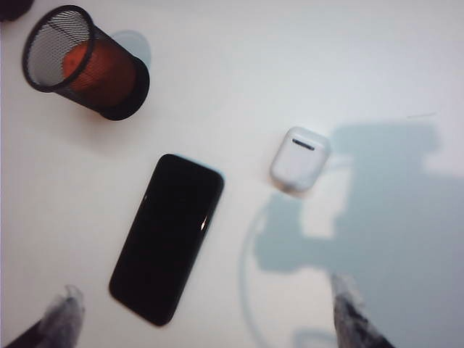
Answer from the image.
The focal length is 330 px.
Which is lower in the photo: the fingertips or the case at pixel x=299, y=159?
The fingertips.
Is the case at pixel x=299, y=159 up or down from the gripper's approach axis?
Down.
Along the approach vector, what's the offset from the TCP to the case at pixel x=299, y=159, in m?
0.201 m.
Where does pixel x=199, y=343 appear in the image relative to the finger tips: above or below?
Below.
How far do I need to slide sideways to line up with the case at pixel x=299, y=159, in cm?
6.2 cm right.
